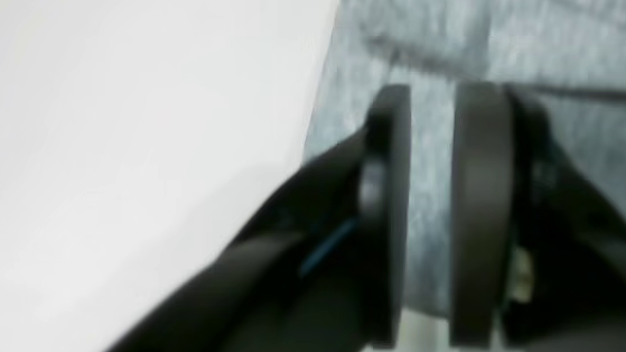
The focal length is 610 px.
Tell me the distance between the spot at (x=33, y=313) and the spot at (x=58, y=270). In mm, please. 11 mm
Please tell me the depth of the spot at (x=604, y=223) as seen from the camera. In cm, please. 8.0 cm
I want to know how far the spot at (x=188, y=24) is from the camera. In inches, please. 7.2 in
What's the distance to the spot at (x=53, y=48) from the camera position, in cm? 18.2 cm
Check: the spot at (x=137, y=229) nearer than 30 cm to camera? yes
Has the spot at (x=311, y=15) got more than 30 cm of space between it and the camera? no
